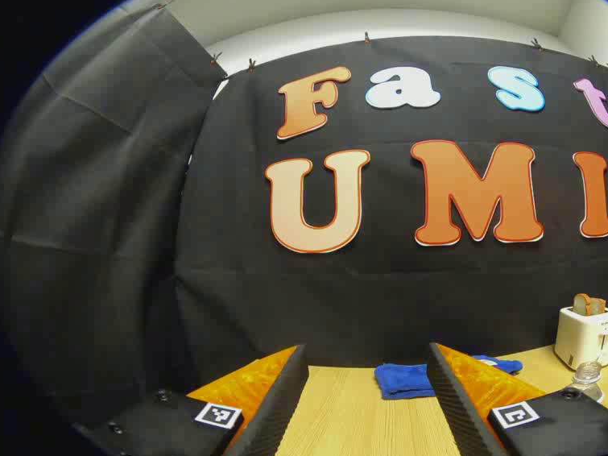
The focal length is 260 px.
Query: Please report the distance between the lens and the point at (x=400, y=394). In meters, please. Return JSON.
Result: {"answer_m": 0.435}
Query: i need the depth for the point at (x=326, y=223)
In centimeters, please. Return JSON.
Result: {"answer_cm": 72.7}
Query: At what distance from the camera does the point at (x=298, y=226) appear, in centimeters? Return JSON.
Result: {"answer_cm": 75.4}
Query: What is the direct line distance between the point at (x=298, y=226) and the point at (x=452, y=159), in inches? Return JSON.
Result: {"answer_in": 19.3}
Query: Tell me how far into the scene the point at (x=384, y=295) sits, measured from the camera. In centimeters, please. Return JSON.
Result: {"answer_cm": 63.9}
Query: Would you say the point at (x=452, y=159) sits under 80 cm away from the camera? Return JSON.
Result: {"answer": true}
